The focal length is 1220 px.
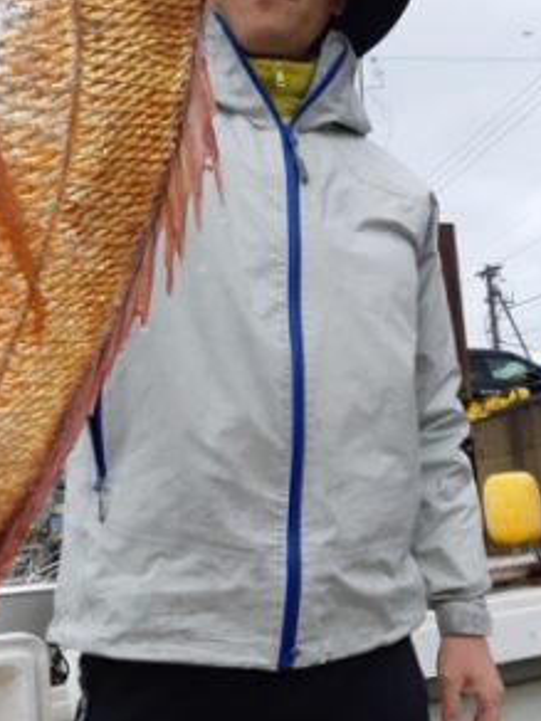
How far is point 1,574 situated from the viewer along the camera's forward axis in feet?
4.54

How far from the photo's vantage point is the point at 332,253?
2.05 meters

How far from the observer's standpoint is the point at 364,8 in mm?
2490

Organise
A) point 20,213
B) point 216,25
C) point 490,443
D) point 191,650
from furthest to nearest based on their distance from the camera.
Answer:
point 490,443 → point 216,25 → point 191,650 → point 20,213

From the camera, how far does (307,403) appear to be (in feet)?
6.33

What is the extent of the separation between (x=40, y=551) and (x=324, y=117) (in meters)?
6.49

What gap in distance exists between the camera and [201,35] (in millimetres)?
1551

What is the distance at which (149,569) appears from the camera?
1823 mm

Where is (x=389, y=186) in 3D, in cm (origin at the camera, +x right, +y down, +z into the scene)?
(21, -31, 220)

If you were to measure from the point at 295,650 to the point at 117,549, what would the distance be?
0.31m

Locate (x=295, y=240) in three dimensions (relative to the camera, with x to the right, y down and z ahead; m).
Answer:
(0.04, -0.20, 2.01)

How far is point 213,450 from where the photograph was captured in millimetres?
1860

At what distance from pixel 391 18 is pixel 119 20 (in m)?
1.17

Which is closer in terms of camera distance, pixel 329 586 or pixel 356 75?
pixel 329 586

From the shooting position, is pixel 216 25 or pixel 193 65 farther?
pixel 216 25

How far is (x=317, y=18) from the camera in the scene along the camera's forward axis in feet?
7.51

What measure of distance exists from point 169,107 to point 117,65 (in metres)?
0.08

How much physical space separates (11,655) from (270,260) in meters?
1.02

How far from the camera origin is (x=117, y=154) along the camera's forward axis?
4.73ft

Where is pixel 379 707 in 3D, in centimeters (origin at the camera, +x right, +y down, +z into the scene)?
(17, 56, 195)

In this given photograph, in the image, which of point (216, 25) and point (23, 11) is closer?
point (23, 11)

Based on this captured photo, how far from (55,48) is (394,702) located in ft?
3.81

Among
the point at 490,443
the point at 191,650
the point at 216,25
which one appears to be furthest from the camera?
the point at 490,443
